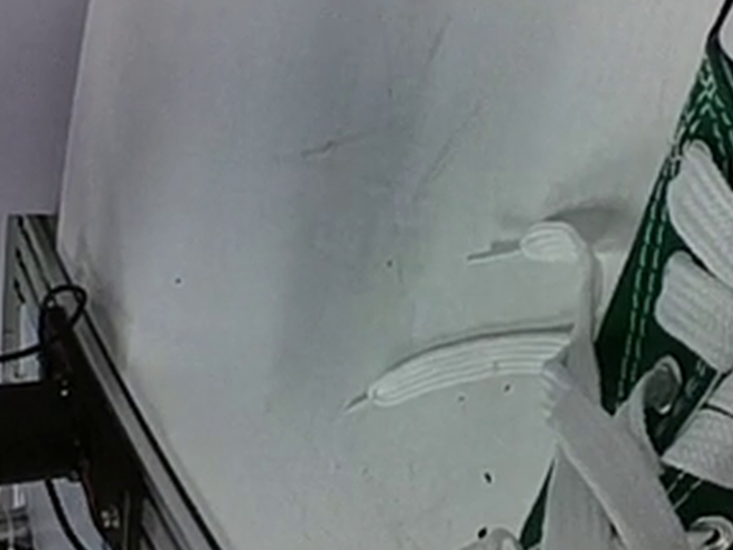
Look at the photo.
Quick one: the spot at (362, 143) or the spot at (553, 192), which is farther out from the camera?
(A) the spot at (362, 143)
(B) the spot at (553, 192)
A
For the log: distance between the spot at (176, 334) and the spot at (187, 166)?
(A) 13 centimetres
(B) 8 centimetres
B
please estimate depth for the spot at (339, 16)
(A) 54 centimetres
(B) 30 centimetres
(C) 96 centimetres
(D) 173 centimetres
B
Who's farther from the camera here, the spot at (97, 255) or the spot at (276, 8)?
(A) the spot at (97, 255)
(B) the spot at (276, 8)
A
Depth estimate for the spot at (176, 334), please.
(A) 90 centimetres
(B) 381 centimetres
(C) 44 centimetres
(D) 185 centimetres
C
